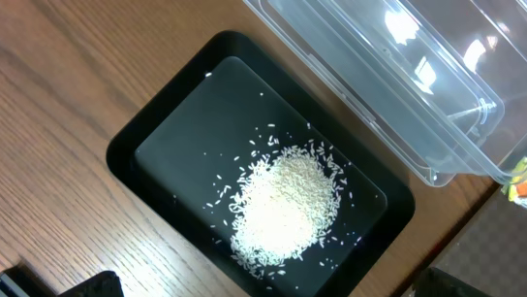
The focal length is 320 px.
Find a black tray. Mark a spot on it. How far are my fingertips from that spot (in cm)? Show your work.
Where the fingertips would meet: pixel (263, 286), depth ≈ 9.5 cm
Black tray: pixel (231, 95), depth ≈ 34.8 cm
Forward = object depth − fingertip depth = 34.8 − 9.5 = 25.3 cm
Right of the fingertips ≈ -3.9 cm
Down from the fingertips ≈ -12.2 cm
Total distance = √(forward² + right² + down²) = √(25.3² + (-3.9)² + (-12.2)²) = 28.4 cm
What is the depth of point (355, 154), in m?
0.358
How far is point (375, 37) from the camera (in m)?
0.367
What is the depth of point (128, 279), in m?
0.330
